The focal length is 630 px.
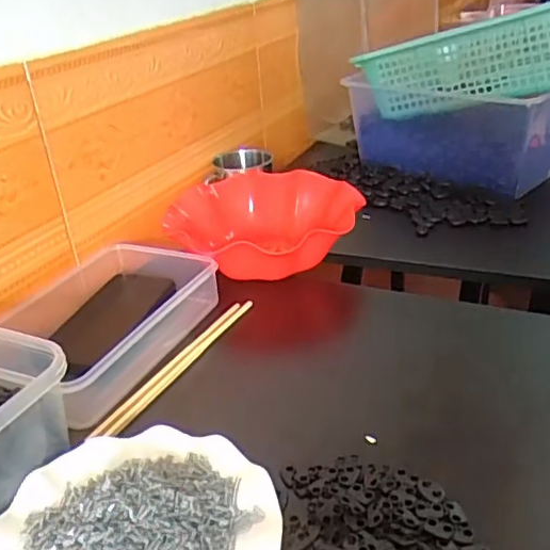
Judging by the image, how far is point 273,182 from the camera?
2.733ft

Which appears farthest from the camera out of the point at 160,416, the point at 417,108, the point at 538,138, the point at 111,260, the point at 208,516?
the point at 417,108

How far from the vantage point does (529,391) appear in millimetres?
501

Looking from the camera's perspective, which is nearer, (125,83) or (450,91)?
(125,83)

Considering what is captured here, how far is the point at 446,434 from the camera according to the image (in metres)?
0.480

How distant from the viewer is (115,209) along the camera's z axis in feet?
2.420

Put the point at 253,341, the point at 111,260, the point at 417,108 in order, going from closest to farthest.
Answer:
1. the point at 253,341
2. the point at 111,260
3. the point at 417,108

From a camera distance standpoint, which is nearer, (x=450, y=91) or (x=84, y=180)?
(x=84, y=180)

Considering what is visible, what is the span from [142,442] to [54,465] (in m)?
0.063

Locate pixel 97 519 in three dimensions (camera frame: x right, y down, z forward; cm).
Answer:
(-10.8, 14.9, 37.5)

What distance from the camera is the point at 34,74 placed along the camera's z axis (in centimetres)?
60.5

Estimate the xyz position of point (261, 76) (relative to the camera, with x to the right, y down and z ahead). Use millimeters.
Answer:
(-22, -330, 1059)

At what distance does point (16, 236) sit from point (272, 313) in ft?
0.867

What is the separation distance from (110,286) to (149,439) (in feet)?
1.026

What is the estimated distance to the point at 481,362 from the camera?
53.2 centimetres

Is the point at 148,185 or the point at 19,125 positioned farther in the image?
the point at 148,185

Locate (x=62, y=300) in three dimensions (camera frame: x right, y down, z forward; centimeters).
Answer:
(-22.7, 2.7, 66.6)

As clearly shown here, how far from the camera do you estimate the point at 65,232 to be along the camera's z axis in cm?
66.1

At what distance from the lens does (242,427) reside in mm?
529

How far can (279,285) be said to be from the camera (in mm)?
700

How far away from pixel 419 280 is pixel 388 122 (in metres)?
0.312

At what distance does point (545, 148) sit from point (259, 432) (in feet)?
1.859

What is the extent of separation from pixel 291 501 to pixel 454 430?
14.2 cm
